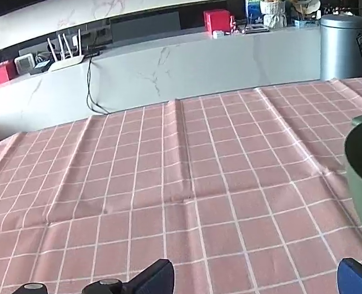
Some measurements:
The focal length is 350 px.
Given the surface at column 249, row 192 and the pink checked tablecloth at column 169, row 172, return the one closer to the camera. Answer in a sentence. The surface at column 249, row 192 and the pink checked tablecloth at column 169, row 172 differ in depth, and the closer of them is the surface at column 249, row 192.
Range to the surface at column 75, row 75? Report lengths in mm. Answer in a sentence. The depth of the surface at column 75, row 75 is 1786 millimeters.
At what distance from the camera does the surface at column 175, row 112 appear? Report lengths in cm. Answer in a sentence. From the lens, the surface at column 175, row 112 is about 64.6 centimeters away.
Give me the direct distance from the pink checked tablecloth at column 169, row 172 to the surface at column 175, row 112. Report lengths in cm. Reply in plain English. Straight-line distance, the pink checked tablecloth at column 169, row 172 to the surface at column 175, row 112: 20.3 centimeters.
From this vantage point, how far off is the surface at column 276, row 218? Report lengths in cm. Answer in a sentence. From the lens, the surface at column 276, row 218 is about 35.2 centimeters away.
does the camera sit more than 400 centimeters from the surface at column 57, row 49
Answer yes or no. no
